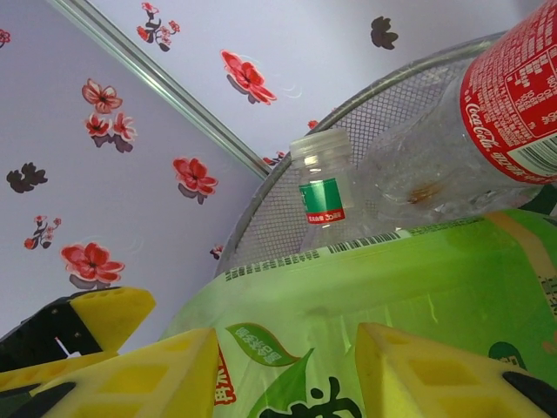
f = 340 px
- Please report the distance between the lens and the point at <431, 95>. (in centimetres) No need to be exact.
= 21
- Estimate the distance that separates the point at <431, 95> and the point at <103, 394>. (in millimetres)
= 221
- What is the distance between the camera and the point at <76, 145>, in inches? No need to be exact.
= 25
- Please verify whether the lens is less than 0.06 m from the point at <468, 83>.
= No.
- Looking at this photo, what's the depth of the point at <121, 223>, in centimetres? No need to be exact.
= 68
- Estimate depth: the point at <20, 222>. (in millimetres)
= 584
